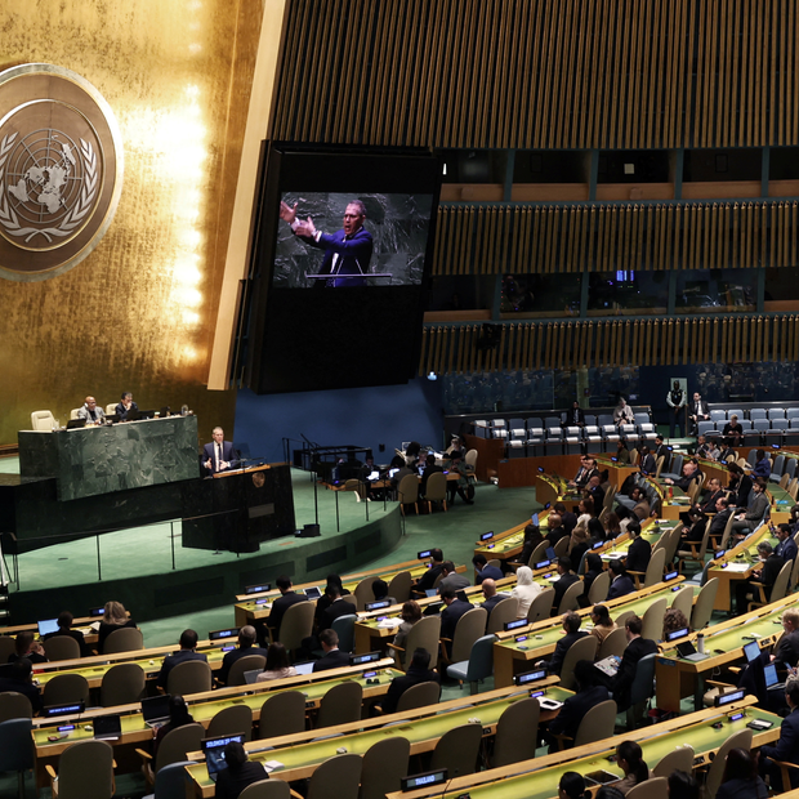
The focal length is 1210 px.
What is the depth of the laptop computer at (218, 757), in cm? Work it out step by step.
Endpoints: (213, 737), (214, 780)
Physical size ≈ 27.4 cm
Size in the image = sqrt((214 - 213)^2 + (780 - 737)^2) = 43 px
Distance from the camera = focal length * physical size / size in the image = 1210 * 27.4 / 43 = 771.0 cm
